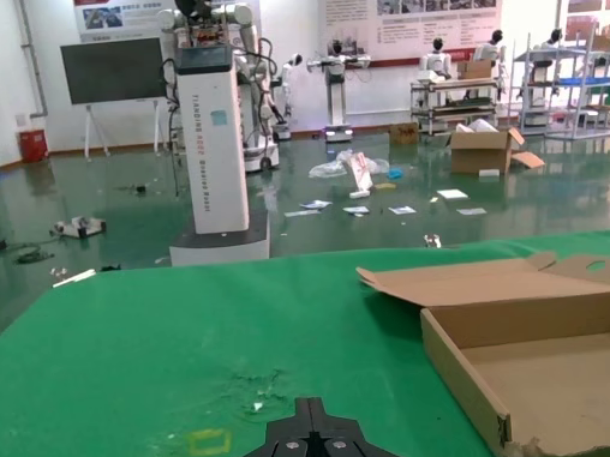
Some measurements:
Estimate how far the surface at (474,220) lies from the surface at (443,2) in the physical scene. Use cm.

around 400 cm

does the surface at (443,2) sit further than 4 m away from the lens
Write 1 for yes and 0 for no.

1

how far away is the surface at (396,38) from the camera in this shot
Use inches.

around 242 in

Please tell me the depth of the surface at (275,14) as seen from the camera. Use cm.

around 598 cm

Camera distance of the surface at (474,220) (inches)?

around 126 in

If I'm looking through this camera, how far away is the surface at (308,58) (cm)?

around 615 cm

